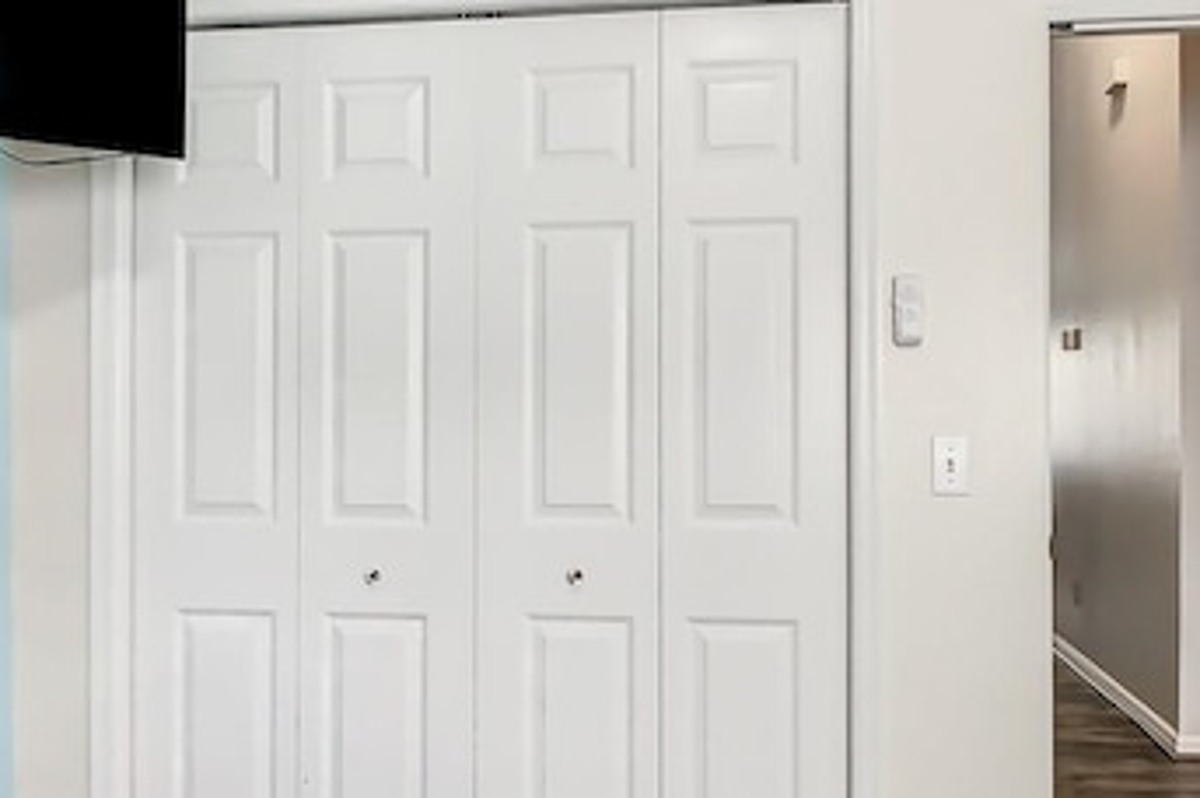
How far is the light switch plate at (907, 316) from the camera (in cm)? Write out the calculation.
Edge pixels: (908, 273), (907, 348)
Real size ≈ 14.2 cm
Apparent size = √((908 − 907)² + (348 − 273)²) = 75 px
Focal length ≈ 1310 px
Depth = focal length × real size ÷ apparent size = 1310 × 14.2 ÷ 75 = 248.0 cm
